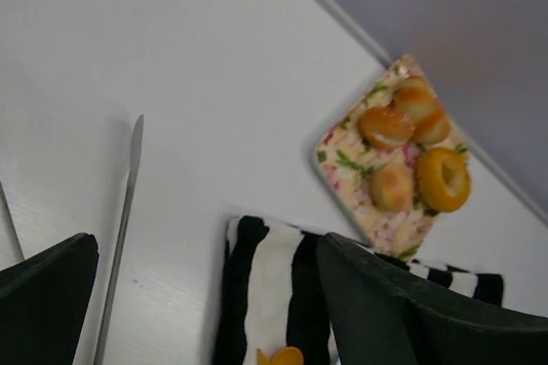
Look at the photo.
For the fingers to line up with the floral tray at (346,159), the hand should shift 17cm to the right.
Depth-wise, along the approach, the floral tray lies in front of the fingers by 29cm.
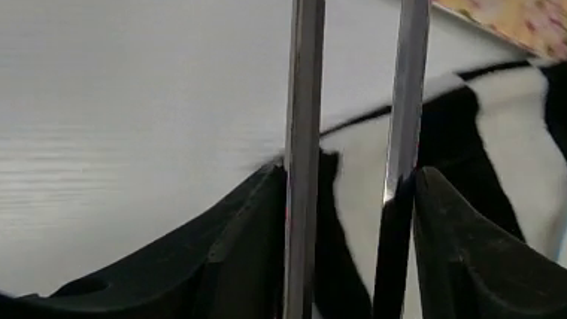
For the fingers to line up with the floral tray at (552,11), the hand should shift 14cm to the right.
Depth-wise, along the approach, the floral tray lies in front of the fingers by 25cm.
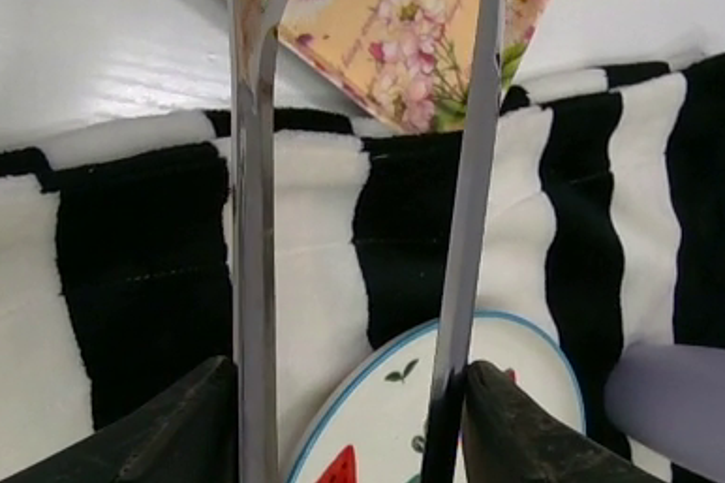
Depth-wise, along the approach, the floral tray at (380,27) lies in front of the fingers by 18cm.
